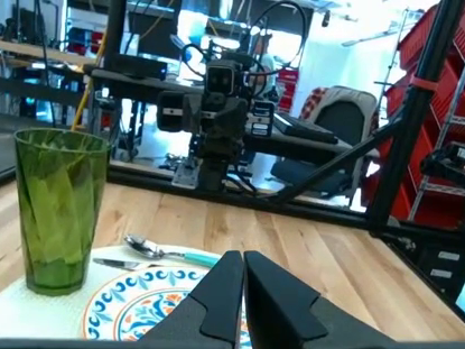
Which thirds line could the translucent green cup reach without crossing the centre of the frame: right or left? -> left
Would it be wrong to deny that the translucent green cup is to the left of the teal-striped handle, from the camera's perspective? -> yes
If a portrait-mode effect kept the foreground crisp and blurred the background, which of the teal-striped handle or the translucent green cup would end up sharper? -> the translucent green cup
